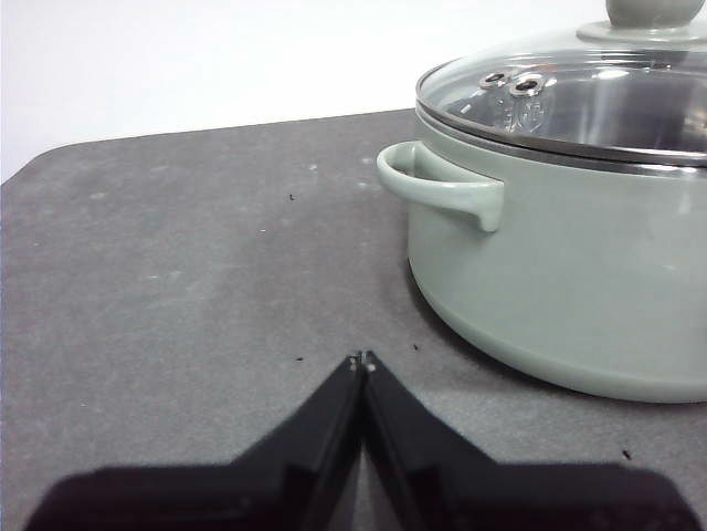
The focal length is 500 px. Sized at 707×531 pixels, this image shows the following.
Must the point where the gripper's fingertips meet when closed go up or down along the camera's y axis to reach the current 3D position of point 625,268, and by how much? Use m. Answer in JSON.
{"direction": "up", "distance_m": 0.026}

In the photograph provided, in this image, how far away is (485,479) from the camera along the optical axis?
55 mm

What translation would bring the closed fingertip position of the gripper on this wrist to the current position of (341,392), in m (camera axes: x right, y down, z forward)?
(-0.004, -0.001, -0.028)

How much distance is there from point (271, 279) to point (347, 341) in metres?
0.10

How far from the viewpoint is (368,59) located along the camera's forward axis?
73.5 cm

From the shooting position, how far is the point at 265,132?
0.70 metres

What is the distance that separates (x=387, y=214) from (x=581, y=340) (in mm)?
255

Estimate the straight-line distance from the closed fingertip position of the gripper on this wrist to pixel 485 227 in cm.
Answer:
12.7

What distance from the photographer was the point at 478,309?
0.883ft

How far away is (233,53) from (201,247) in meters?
0.39

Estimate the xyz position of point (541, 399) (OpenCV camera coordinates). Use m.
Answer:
(0.096, 0.071, 0.269)

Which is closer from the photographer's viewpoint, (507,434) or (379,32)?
(507,434)

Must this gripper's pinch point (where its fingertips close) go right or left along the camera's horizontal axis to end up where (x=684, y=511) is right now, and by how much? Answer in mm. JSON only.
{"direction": "right", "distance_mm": 34}

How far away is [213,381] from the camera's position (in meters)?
0.29

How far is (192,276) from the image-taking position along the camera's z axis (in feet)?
1.30

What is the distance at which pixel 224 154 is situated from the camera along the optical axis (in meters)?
0.63

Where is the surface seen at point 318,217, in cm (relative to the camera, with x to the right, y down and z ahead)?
(-4.0, -4.6, 46.8)

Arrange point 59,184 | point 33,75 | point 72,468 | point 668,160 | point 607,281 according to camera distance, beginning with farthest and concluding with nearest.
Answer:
1. point 33,75
2. point 59,184
3. point 72,468
4. point 607,281
5. point 668,160

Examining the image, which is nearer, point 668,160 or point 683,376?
point 668,160

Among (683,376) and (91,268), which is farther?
(91,268)

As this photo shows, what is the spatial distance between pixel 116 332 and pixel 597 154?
1.008 ft

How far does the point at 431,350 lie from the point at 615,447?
10.8 cm

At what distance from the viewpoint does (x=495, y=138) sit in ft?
0.73

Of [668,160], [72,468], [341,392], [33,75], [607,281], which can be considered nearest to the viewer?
[341,392]

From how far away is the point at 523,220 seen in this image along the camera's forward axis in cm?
22.6

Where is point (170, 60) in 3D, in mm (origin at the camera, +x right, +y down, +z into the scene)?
(-263, -284, 696)

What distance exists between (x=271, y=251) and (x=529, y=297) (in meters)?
0.24
